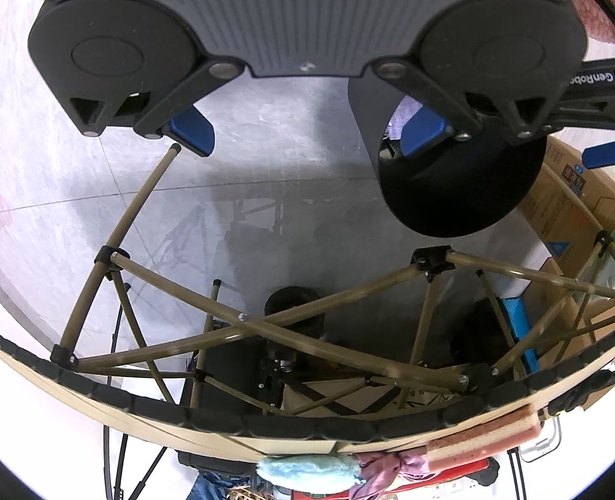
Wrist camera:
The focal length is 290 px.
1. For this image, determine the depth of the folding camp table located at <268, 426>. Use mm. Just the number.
104
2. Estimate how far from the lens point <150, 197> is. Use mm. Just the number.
617
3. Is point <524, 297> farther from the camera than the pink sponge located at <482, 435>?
Yes
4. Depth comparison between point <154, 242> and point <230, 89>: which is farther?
point <154, 242>
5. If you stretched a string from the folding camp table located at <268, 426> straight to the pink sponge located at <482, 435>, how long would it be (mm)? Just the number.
186
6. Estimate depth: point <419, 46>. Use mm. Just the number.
46
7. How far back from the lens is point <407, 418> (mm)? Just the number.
105
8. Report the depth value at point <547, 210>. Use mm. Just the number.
495
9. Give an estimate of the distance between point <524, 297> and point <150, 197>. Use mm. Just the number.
1359
